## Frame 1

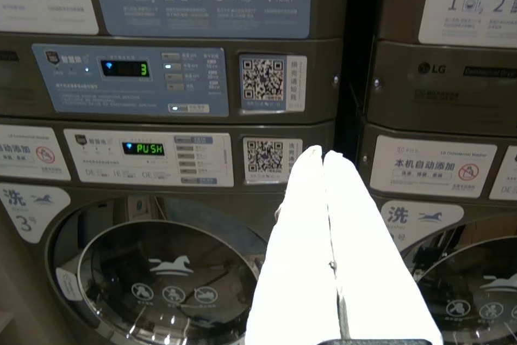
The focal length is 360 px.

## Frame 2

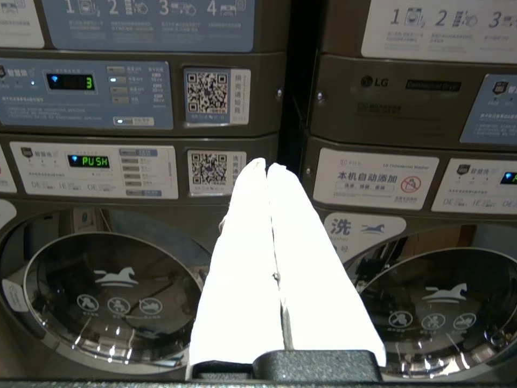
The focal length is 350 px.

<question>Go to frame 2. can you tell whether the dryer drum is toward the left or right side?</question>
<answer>right</answer>
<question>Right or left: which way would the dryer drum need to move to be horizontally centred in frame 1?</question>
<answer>left</answer>
